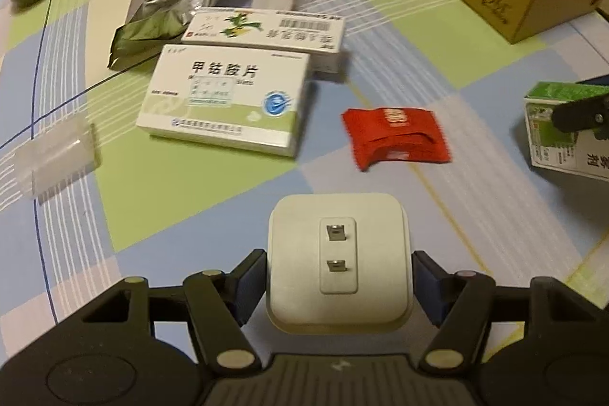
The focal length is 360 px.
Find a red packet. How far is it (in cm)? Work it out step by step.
Pixel: (408, 134)
Edges: (393, 108), (398, 160)
Span in pixels = sqrt((398 - 393)^2 + (160 - 108)^2) = 52 px
True span: about 3.7 cm
Distance from the camera = focal length * true span / span in pixels = 360 * 3.7 / 52 = 25.6 cm
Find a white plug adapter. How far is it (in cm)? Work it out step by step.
Pixel: (338, 251)
Edges: (268, 265), (410, 262)
Span in pixels = sqrt((410 - 268)^2 + (265 - 262)^2) = 142 px
True span: about 5.2 cm
Distance from the camera = focal length * true span / span in pixels = 360 * 5.2 / 142 = 13.2 cm
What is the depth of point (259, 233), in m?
0.224
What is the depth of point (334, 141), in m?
0.256
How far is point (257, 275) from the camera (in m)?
0.121
